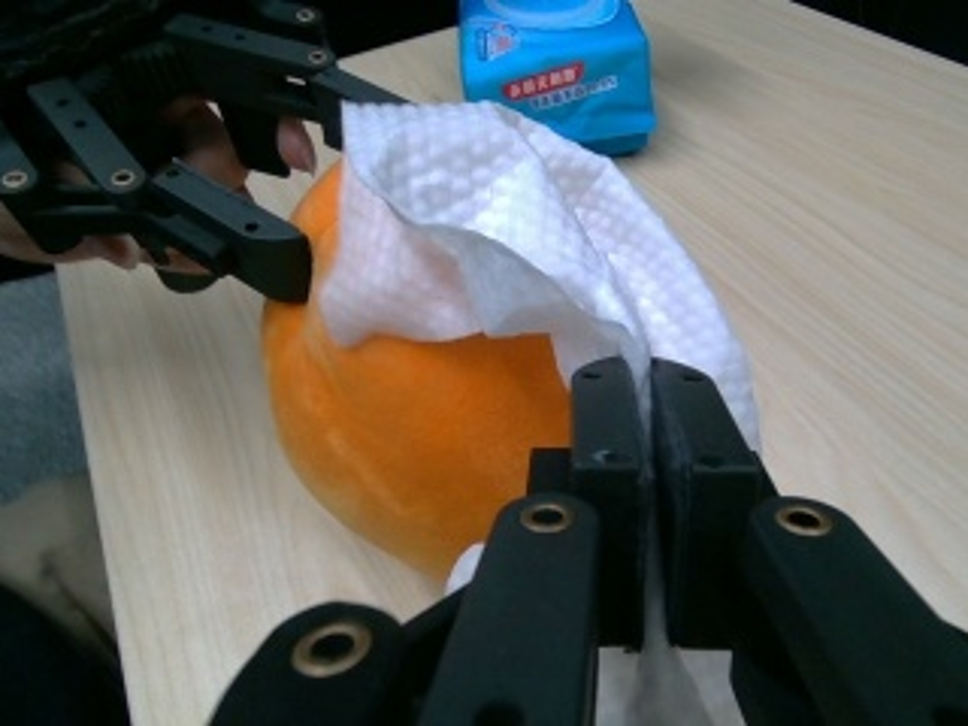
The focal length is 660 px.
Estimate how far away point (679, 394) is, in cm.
9.2
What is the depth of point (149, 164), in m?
0.210
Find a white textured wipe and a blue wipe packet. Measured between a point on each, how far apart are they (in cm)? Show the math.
White textured wipe: pixel (506, 240), depth ≈ 10.0 cm
Blue wipe packet: pixel (555, 62), depth ≈ 37.0 cm
Difference in the image plane ≈ 15.1 cm
Depth difference = 37.0 - 10.0 = 27.0 cm
Distance = √(difference in the image plane² + depth difference²) = √(15.1² + 27.0²) = 30.9 cm
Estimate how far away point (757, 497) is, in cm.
7.3
